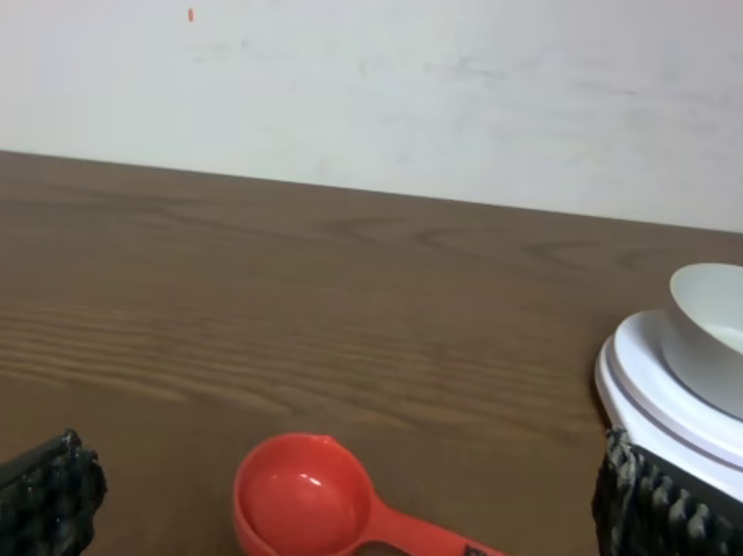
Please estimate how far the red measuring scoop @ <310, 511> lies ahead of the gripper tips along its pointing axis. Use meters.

0.117

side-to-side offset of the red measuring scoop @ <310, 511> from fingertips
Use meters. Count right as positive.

-0.021

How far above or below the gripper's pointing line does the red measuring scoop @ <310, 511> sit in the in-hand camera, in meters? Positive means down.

0.145

